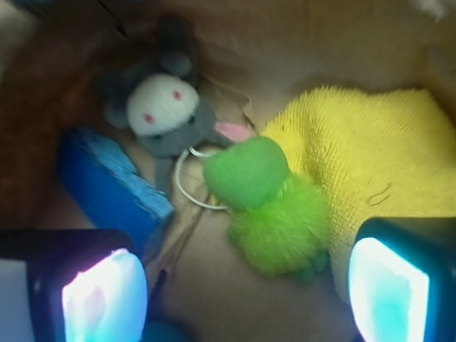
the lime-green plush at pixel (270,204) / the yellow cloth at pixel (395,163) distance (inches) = 2.3
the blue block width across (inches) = 1.3
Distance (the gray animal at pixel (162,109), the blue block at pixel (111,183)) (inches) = 1.7
